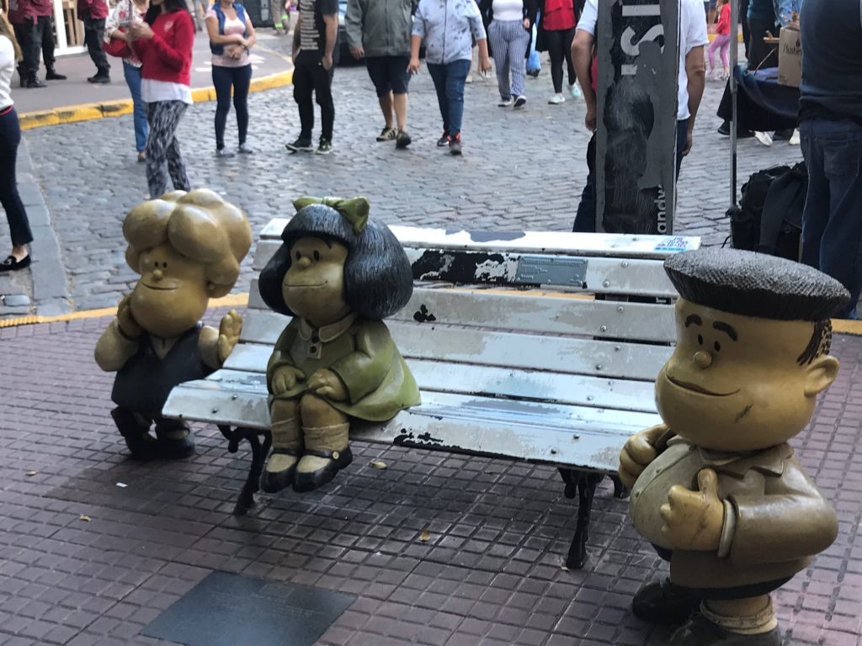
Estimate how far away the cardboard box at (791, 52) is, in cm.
689.8
